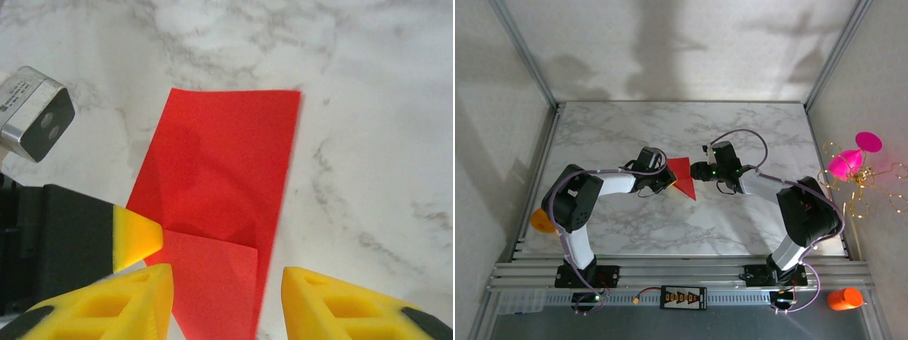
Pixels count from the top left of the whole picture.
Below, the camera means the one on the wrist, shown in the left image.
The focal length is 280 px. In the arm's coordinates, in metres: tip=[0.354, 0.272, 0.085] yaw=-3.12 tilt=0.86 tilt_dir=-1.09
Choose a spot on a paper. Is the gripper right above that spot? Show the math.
Paper: at (219, 170)
Where the gripper would land: (288, 273)
Gap right in the image ≈ -0.042 m
Gap up in the image ≈ 0.065 m
Image right, in the arm's axes = (cos(yaw), sin(yaw)) = (cos(-3.12), sin(-3.12)) = (-1.000, -0.022)
Image up, in the arm's axes = (-sin(yaw), cos(yaw)) = (0.022, -1.000)
Move = gap right · image right + gap up · image up = -0.042 · (-1.000, -0.022) + 0.065 · (0.022, -1.000) = (0.043, -0.064) m
New position = tip + move = (0.354, 0.272) + (0.043, -0.064) = (0.397, 0.208) m
Length of the move = √(0.043² + (-0.064)²) = 0.077 m
Lined up (within 0.02 m)? 0.077 ≥ 0.02, so no
